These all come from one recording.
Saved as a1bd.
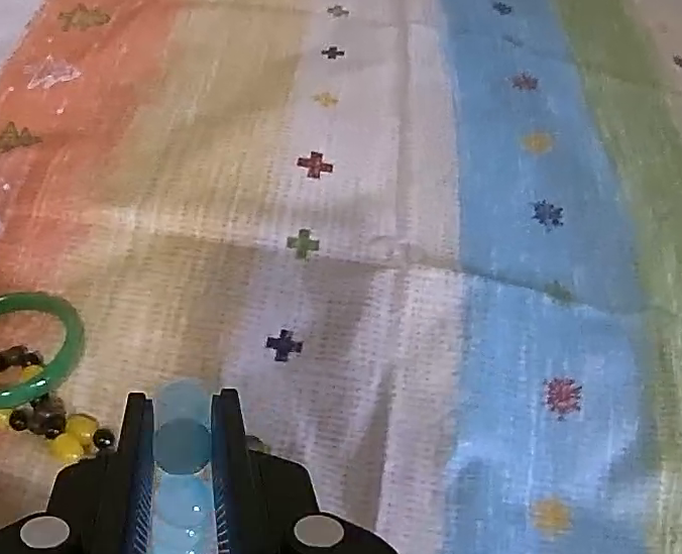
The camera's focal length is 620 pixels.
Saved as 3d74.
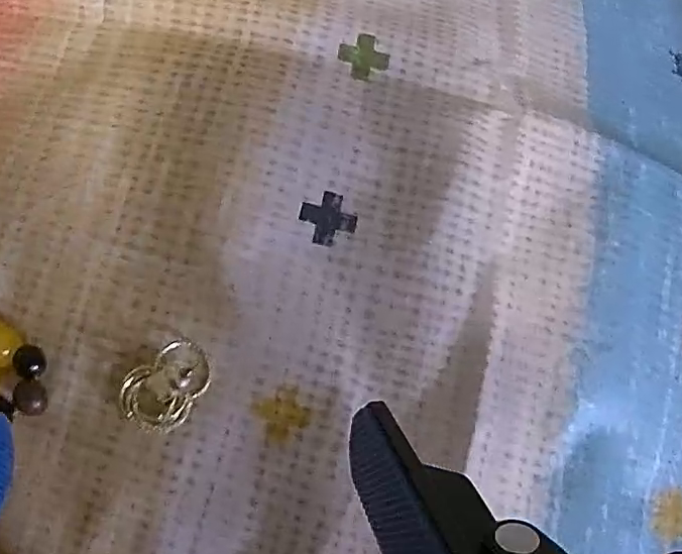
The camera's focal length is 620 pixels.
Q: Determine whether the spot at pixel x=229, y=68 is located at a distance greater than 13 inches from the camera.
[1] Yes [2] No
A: [2] No
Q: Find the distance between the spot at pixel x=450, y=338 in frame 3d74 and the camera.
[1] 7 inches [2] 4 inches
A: [1] 7 inches
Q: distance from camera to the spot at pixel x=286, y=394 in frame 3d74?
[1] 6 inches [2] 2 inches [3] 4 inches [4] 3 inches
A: [1] 6 inches
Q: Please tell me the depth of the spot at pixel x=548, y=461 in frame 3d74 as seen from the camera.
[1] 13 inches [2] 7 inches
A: [2] 7 inches
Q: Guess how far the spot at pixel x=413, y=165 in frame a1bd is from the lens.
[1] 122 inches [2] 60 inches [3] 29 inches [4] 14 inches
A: [4] 14 inches
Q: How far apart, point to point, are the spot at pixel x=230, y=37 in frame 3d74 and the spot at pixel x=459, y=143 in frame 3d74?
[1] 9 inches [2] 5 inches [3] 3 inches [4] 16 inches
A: [3] 3 inches
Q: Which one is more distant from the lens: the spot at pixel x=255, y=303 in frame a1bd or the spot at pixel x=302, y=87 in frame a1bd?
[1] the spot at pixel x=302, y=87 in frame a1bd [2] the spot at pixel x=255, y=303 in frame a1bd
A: [1] the spot at pixel x=302, y=87 in frame a1bd
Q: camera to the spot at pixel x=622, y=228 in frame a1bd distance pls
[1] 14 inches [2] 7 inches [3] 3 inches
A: [1] 14 inches
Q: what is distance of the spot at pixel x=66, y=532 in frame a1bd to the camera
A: 3 inches
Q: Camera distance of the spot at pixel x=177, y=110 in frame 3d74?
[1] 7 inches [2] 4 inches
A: [1] 7 inches
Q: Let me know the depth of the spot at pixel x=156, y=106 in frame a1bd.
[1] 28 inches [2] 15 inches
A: [2] 15 inches
